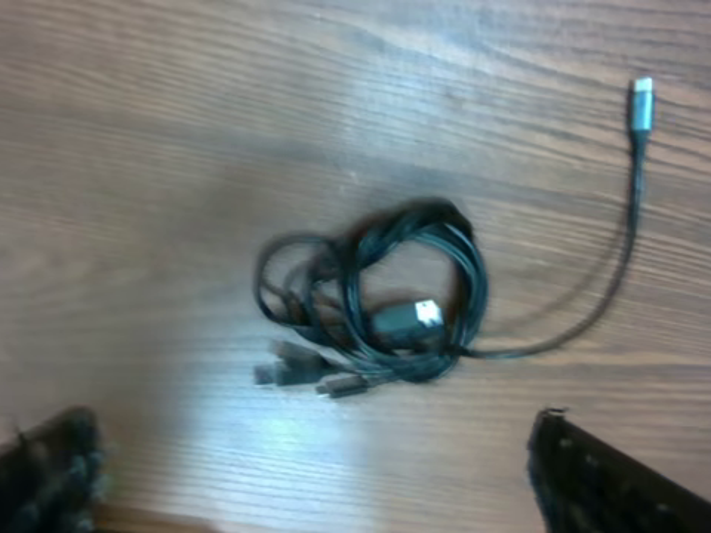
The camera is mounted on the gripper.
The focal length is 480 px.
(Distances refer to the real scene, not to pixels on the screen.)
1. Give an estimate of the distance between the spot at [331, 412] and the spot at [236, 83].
21.7 centimetres.
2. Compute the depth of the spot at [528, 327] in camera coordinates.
32.0 centimetres.
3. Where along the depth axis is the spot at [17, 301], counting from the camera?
29.0 centimetres.
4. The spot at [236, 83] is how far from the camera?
26.6 centimetres.
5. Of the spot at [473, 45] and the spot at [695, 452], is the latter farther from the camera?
Yes.
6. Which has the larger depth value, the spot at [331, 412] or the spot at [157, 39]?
The spot at [331, 412].
